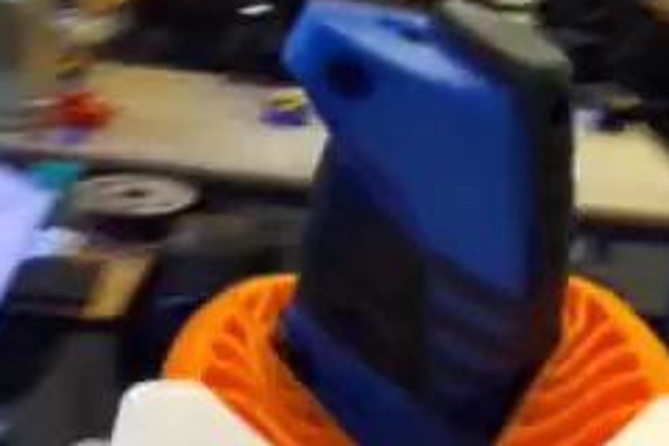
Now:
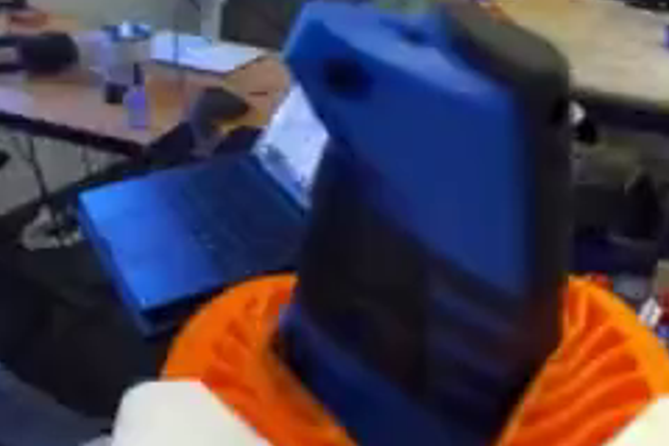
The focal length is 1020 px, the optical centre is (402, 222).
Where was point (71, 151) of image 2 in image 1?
out of view
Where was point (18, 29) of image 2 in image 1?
out of view
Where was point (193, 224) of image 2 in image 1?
out of view
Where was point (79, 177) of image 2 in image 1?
out of view
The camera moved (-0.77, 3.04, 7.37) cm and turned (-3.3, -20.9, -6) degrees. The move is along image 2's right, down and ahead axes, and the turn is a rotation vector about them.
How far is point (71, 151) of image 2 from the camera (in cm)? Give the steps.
Same point in image 1: out of view, so can't triangulate
Estimated depth ≈ 304.8 cm
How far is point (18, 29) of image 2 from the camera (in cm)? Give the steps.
Same point in image 1: out of view, so can't triangulate
Estimated depth ≈ 220.7 cm
